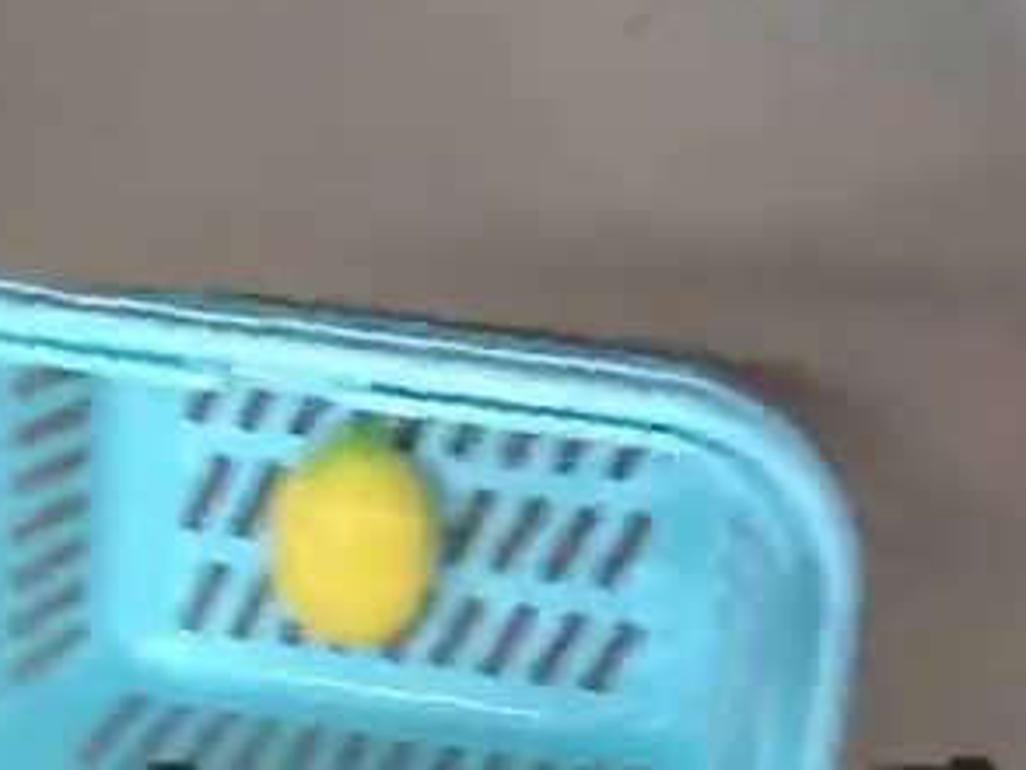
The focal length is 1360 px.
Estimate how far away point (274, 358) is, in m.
0.363
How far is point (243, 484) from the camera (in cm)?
56.1
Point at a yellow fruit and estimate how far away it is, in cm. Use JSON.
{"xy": [351, 509], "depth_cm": 50.6}
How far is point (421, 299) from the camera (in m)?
0.539
